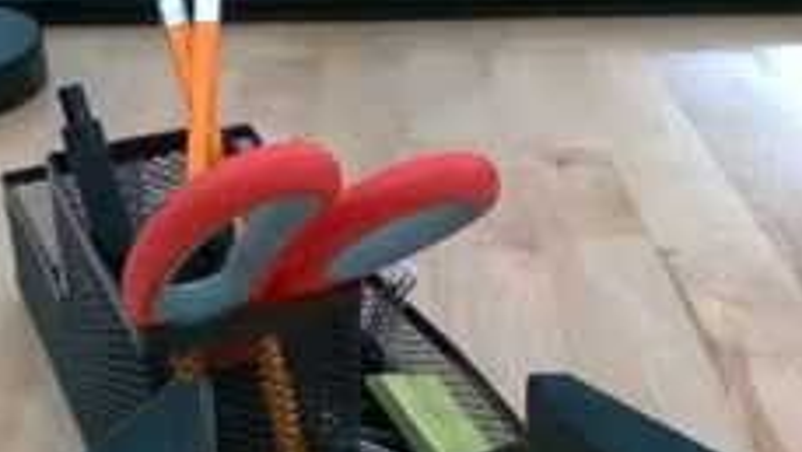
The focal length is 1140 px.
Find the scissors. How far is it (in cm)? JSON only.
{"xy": [323, 236], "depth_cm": 21.3}
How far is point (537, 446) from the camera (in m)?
0.101
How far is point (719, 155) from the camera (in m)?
0.526
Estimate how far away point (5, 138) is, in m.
0.577
